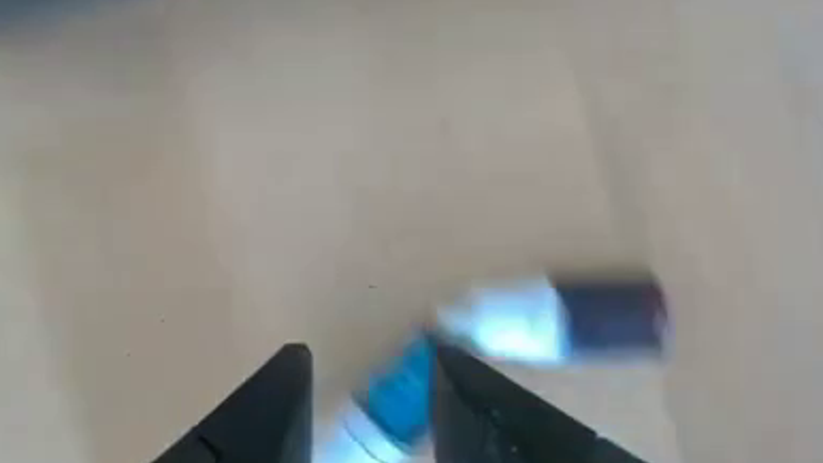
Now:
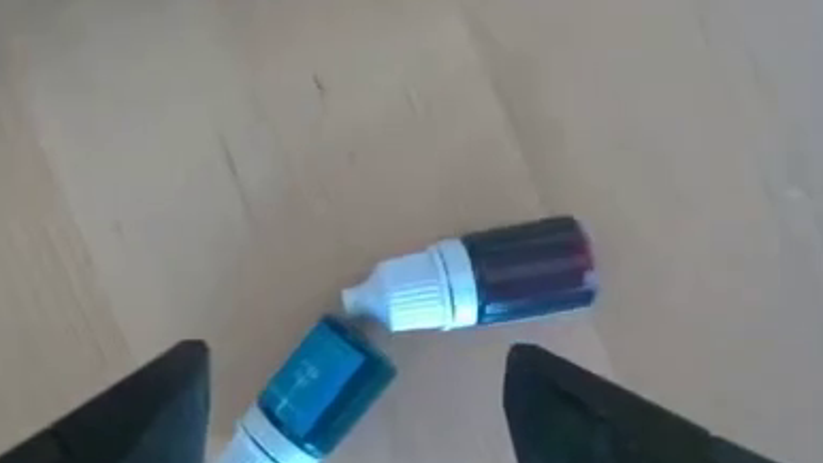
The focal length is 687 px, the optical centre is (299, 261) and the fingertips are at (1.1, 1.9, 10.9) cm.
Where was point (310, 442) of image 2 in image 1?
[401, 439]
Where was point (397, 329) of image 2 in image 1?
[490, 353]
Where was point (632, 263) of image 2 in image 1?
[705, 320]
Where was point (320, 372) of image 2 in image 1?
[417, 378]
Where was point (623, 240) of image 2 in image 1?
[700, 299]
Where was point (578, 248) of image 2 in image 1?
[656, 303]
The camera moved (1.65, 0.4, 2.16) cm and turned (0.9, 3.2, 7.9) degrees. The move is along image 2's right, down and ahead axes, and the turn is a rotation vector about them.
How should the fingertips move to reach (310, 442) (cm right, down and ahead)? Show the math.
In image 1: (401, 439)
Lens distortion: small
Without the rotation = (401, 439) rotated by (-0.9, -3.2, -7.9) degrees = (387, 436)
Disparity in x = 387 - 310 = 77 px
Pixels from centre = 387 - 299 = 88 px
Depth = (focal length * move right - pixels from centre * move ahead) / disparity = (687 * 1.65 - 88 * 2.16) / 77 = (1133.55 - 190.08) / 77 = 943.47 / 77 = 12.3 cm
Right of the camera = (x - centre x) * depth / focal length = (310 - 299) * 12.3 / 687 = 0.2 cm
Down from the camera = (y - centre y) * depth / focal length = (442 - 261) * 12.3 / 687 = 3.2 cm
From the fingertips = (right, down, depth) - fingertips = (0.2, 3.2, 12.3) - (1.1, 1.9, 10.9) = (-0.9, 1.3, 1.4) cm
Would closing now pinch that exact spot? maybe
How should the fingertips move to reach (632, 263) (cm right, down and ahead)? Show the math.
In image 1: (705, 320)
Lens distortion: small, but the point shifts too little to triangulate reliably
Depth: about 14.4 cm
Right of the camera = (x - centre x) * depth / focal length = (632 - 299) * 14.4 / 687 = 7.0 cm
Down from the camera = (y - centre y) * depth / focal length = (263 - 261) * 14.4 / 687 = 0.0 cm
From the fingertips = (right, down, depth) - fingertips = (7.0, 0.0, 14.4) - (1.1, 1.9, 10.9) = (5.9, -1.9, 3.5) cm
Would closing now pinch that exact spot? no
